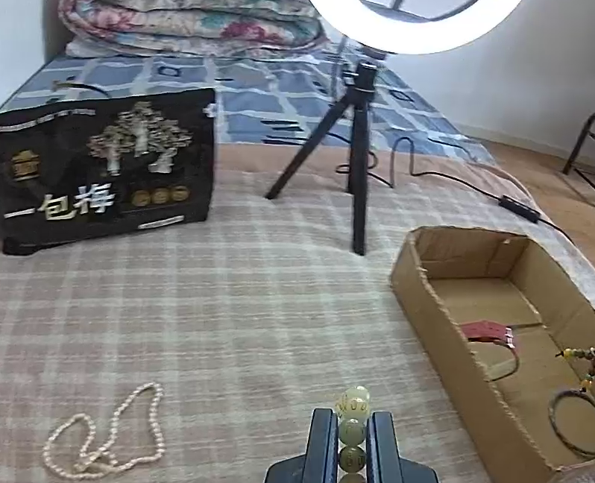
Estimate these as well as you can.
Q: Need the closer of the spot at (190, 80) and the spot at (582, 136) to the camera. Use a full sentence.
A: From the camera's viewpoint, the closer of the spot at (190, 80) and the spot at (582, 136) is the spot at (190, 80).
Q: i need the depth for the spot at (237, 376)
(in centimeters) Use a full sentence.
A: In this image, the depth of the spot at (237, 376) is roughly 33.6cm.
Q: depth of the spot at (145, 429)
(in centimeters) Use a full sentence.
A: The camera sees the spot at (145, 429) at a depth of 28.4cm.
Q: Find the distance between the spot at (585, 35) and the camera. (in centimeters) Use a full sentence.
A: The z-distance from the camera to the spot at (585, 35) is 175.3cm.
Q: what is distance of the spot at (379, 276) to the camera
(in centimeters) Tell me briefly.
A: The spot at (379, 276) lies at roughly 46.4cm from the camera.
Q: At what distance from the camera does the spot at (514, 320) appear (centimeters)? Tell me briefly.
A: The camera is separated from the spot at (514, 320) by 43.1cm.
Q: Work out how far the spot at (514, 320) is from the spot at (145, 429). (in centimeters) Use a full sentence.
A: As the crow flies, the spot at (514, 320) to the spot at (145, 429) is 36.4cm.
